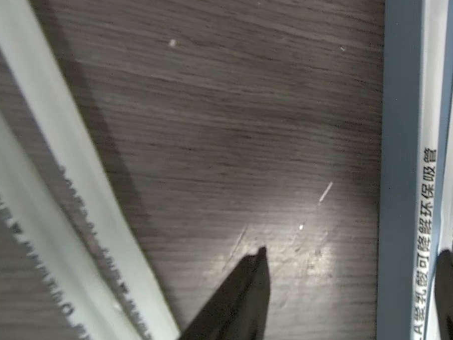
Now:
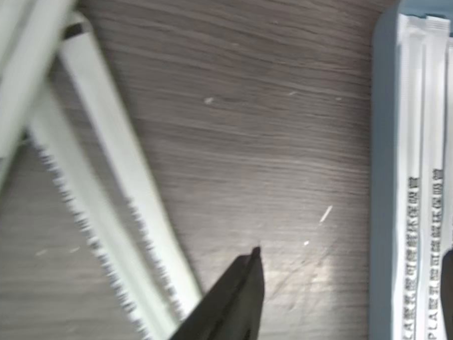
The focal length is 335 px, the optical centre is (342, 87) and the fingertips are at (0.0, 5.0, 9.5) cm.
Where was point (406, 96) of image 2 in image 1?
[427, 49]
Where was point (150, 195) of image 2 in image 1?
[92, 164]
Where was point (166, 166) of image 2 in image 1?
[115, 126]
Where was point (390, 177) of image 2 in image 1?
[406, 149]
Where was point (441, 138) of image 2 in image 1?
out of view
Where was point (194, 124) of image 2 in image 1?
[152, 73]
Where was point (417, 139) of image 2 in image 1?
[441, 102]
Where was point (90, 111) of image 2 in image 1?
[0, 47]
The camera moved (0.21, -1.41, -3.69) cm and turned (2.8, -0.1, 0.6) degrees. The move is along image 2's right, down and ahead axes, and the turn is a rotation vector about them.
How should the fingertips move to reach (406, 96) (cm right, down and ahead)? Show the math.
Match in image 1: (427, 49)
Lens distortion: small
Without the rotation = (427, 49) rotated by (-2.8, 0.1, -0.6) degrees = (427, 65)
Shift in y = 65 − 96 = -31 px
Pixels from centre = 65 − 87 = -22 px
Depth = (focal length × move down − pixels from centre × move ahead) / shift = (335 × (-1.41) − (-22) × (-3.69)) / (-31) = (-472.35 − 81.18) / (-31) = -553.53 / (-31) = 17.9 cm
Right of the camera = (x − centre x) × depth / focal length = (406 − 342) × 17.9 / 335 = 3.4 cm
Down from the camera = (y − centre y) × depth / focal length = (96 − 87) × 17.9 / 335 = 0.5 cm
From the fingertips = (right, down, depth) − fingertips = (3.4, 0.5, 17.9) − (0.0, 5.0, 9.5) = (3.4, -4.5, 8.4) cm
Would the fingertips close on that exact spot? no
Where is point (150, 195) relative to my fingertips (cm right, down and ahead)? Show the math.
Match in image 1: (92, 164)
Lens distortion: small
Without the rotation = (92, 164) rotated by (-2.8, 0.1, -0.6) degrees = (91, 184)
Shift in x = 91 − 150 = -59 px
Pixels from centre = 91 − 342 = -251 px
Depth = (focal length × move right − pixels from centre × move ahead) / shift = (335 × 0.21 − (-251) × (-3.69)) / (-59) = (70.35 − 926.19) / (-59) = -855.84 / (-59) = 14.5 cm
Right of the camera ≈ -8.3 cm
Down from the camera ≈ 4.4 cm
From the fingertips = (right, down, depth) − fingertips = (-8.3, 4.4, 14.5) − (0.0, 5.0, 9.5) = (-8.3, -0.6, 5.0) cm
Would the fingertips close on that exact spot? no
